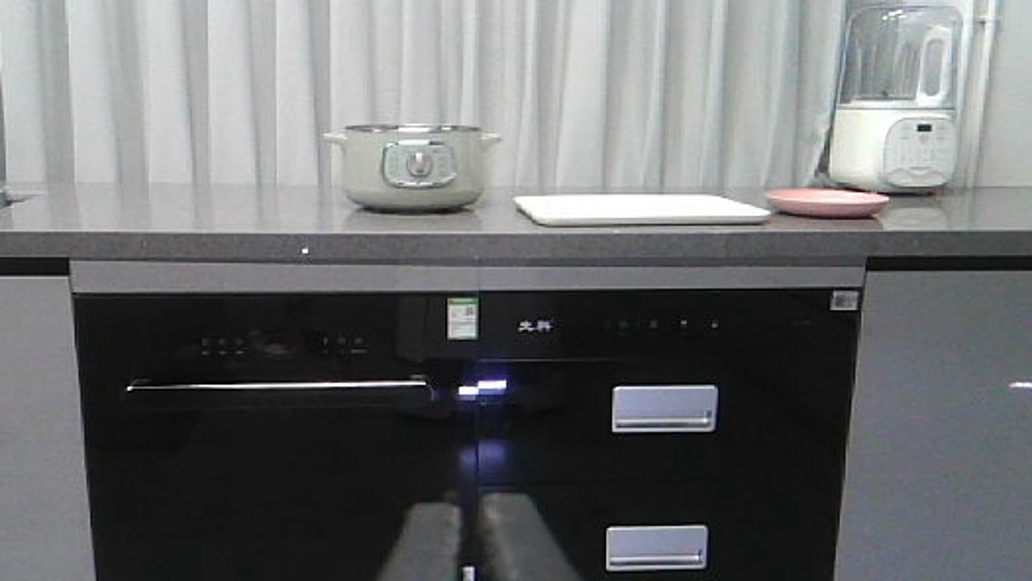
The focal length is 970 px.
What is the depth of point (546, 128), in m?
2.00
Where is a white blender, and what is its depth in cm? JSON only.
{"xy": [895, 97], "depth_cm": 188.7}
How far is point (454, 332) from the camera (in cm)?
143.7
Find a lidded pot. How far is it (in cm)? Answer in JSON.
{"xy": [411, 165], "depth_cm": 152.4}
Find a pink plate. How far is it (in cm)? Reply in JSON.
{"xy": [828, 203], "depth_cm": 154.7}
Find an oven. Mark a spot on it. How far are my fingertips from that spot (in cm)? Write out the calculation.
Where the fingertips would meet: at (461, 563), depth ≈ 12.0 cm
Oven: at (271, 460), depth ≈ 146.0 cm
Forward = object depth - fingertip depth = 146.0 - 12.0 = 134.0 cm
Right of the fingertips ≈ -28.2 cm
Down from the fingertips ≈ 17.8 cm
Total distance = √(forward² + right² + down²) = √(134.0² + (-28.2)² + 17.8²) = 138.1 cm
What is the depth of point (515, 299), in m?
1.43
